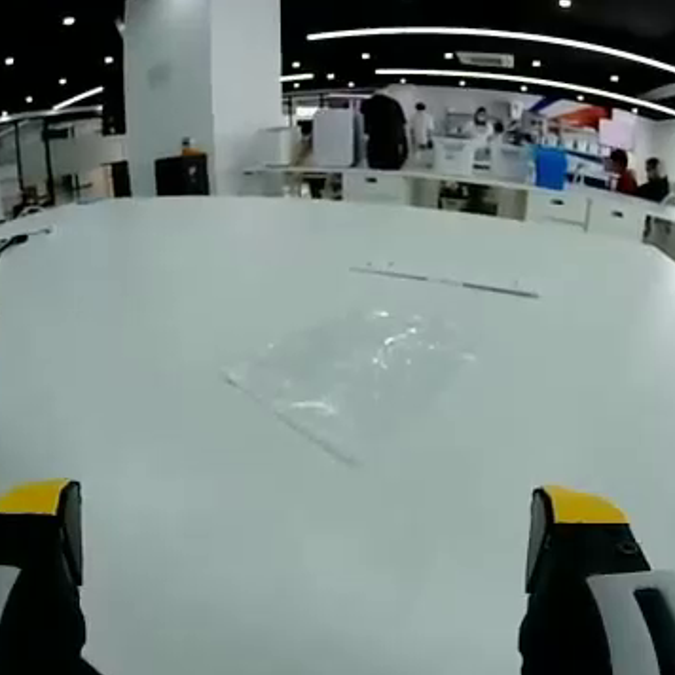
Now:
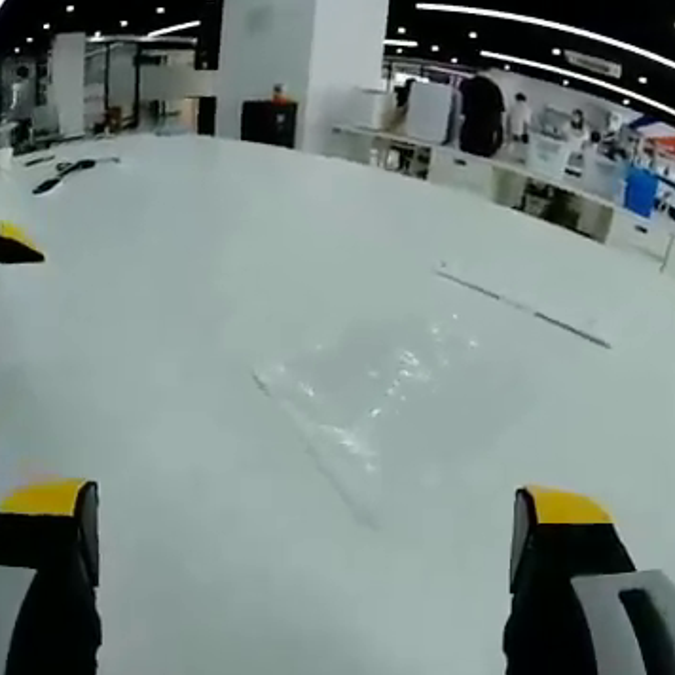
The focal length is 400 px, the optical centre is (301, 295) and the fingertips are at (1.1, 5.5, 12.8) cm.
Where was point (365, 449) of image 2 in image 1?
[342, 413]
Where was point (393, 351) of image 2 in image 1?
[347, 337]
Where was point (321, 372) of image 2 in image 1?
[285, 363]
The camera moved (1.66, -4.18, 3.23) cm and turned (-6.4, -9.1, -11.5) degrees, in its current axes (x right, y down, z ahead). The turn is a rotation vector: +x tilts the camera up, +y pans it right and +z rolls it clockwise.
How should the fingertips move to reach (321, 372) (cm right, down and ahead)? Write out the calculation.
Same point in image 1: (285, 363)
Lens distortion: small
With the camera's turn undone = (285, 363) rotated by (6.4, 9.1, 11.5) degrees = (339, 320)
Parallax in y = 320 - 372 = -52 px
Pixels from centre = 320 - 295 = 25 px
Depth = (focal length · move down - pixels from centre · move ahead) / parallax = (400 · (-4.18) - 25 · 3.23) / (-52) = (-1672 - 80.75) / (-52) = -1752.75 / (-52) = 33.7 cm
Right of the camera = (x - centre x) · depth / focal length = (321 - 301) · 33.7 / 400 = 1.7 cm
Down from the camera = (y - centre y) · depth / focal length = (372 - 295) · 33.7 / 400 = 6.5 cm
Offset = (right, down, depth) - fingertips = (1.7, 6.5, 33.7) - (1.1, 5.5, 12.8) = (0.6, 1.0, 20.9) cm
Between the fingers? no
